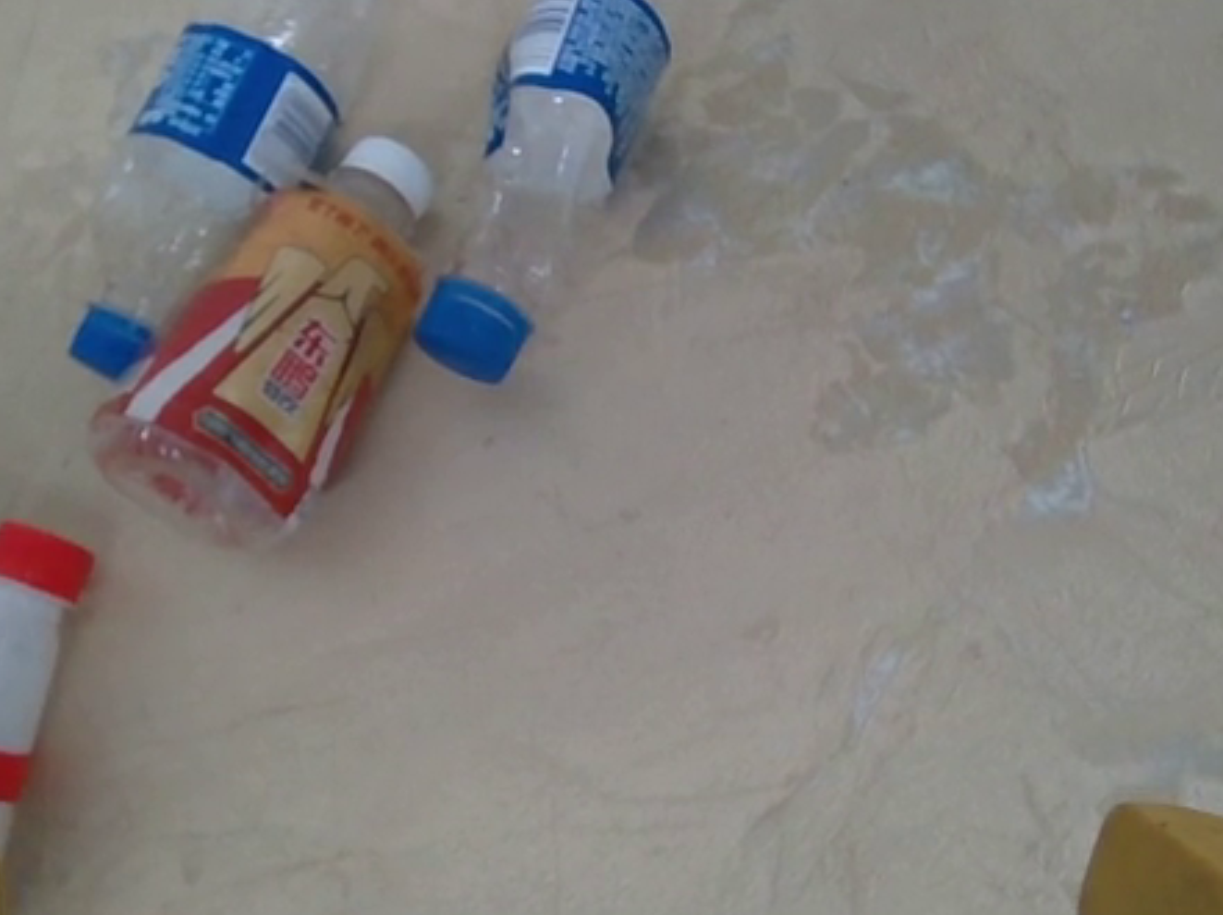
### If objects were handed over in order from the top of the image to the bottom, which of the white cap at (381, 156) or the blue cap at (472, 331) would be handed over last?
the blue cap

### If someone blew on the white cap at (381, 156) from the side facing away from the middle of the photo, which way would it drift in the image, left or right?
right

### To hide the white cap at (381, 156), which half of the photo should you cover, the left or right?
left

